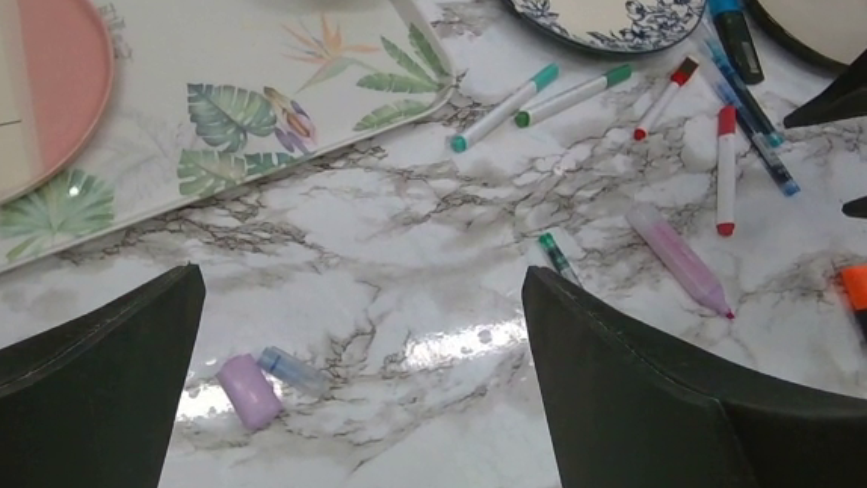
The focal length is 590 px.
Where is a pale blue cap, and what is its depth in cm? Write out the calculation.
Location: (289, 366)
Opposite edges: (259, 353), (327, 389)
Apparent span = sqrt((327 - 259)**2 + (389 - 353)**2) = 77 px
True span ~ 4.8 cm
Distance = focal length * true span / apparent span = 590 * 4.8 / 77 = 36.8 cm
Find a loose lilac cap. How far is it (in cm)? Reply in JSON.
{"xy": [251, 390], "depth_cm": 34.7}
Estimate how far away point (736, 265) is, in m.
0.452
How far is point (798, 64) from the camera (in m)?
0.554
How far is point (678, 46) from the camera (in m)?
0.539
